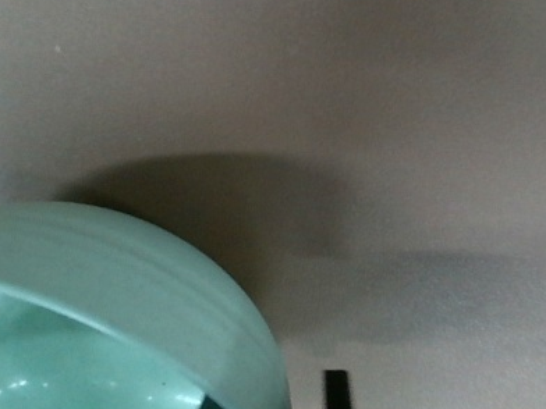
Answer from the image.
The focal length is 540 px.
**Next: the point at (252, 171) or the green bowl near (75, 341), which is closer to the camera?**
the point at (252, 171)

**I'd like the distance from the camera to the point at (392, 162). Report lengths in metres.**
about 0.132 m

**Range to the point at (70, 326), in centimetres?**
about 19.9 cm

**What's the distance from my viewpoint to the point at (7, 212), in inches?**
about 5.1 in

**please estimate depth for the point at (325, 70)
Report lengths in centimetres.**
about 12.2 cm

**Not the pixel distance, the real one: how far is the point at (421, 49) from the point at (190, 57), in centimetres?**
about 5.4 cm

